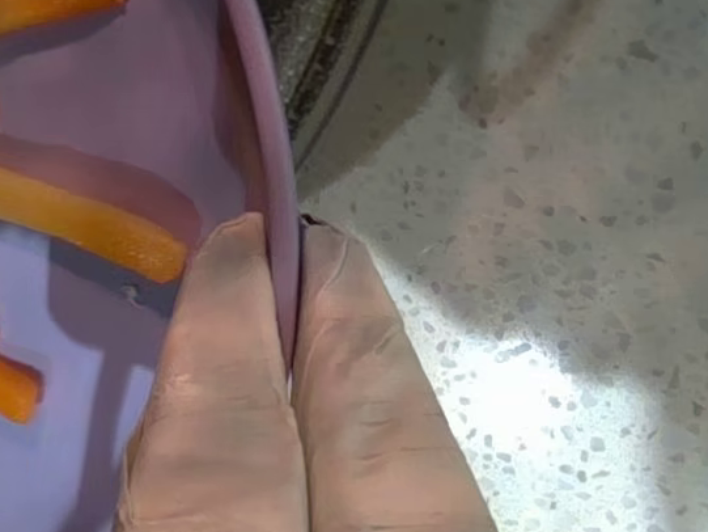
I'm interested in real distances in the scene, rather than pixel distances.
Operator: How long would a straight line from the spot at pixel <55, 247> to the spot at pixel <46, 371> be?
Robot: Around 0.025 m, point to point.
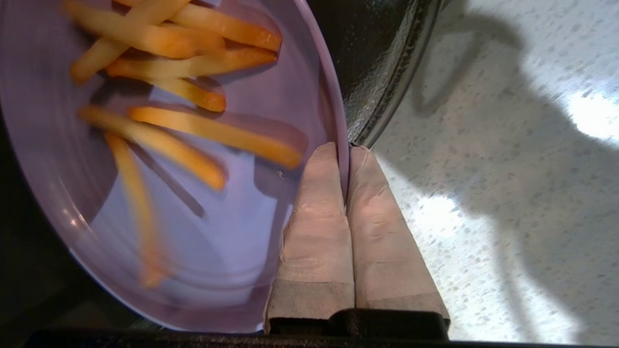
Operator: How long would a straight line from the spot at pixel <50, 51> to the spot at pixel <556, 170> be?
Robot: Around 0.265 m, point to point.
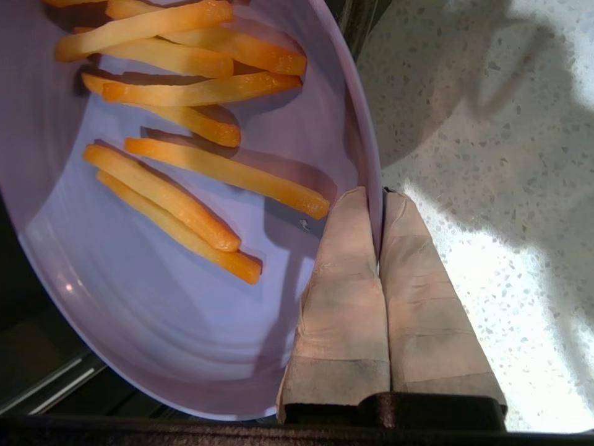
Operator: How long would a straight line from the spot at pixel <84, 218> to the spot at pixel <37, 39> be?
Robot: Around 0.077 m, point to point.
